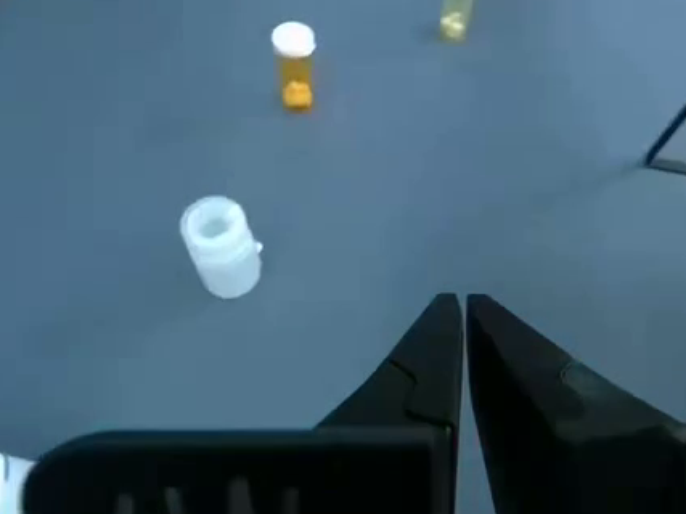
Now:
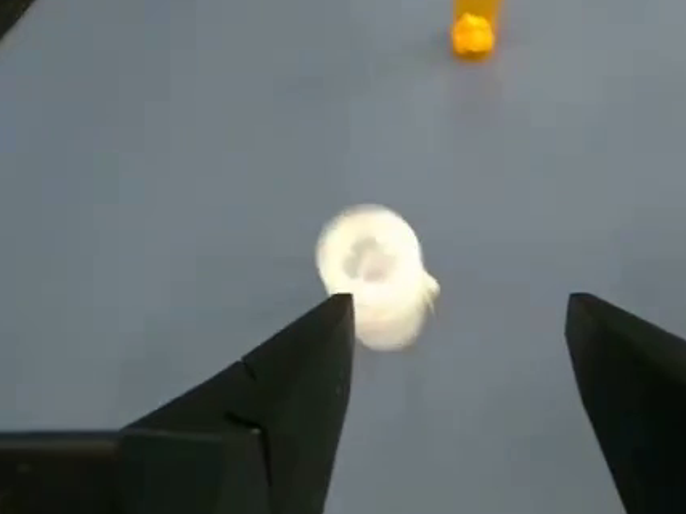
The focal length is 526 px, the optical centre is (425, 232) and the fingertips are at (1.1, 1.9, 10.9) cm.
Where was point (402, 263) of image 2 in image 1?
[234, 227]
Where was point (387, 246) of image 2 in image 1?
[226, 215]
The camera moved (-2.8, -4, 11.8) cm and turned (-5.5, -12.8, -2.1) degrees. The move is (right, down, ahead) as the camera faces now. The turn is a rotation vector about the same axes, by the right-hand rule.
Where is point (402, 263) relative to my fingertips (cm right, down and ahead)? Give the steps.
Same point in image 1: (234, 227)
Lens distortion: small
Corrected for the turn = (234, 227) rotated by (5.5, 12.8, 2.1) degrees = (359, 173)
Parallax in y = 173 - 263 = -90 px
Pixels from centre = 173 - 232 = -59 px
Depth = (focal length * move down - pixels from centre * move ahead) / parallax = (526 * (-4) - (-59) * 11.8) / (-90) = (-2104 - (-696.2)) / (-90) = -1407.8 / (-90) = 15.6 cm
Right of the camera = (x - centre x) * depth / focal length = (402 - 425) * 15.6 / 526 = -0.7 cm
Down from the camera = (y - centre y) * depth / focal length = (263 - 232) * 15.6 / 526 = 0.9 cm
Offset = (right, down, depth) - fingertips = (-0.7, 0.9, 15.6) - (1.1, 1.9, 10.9) = (-1.8, -1.0, 4.7) cm
Between the fingers? no
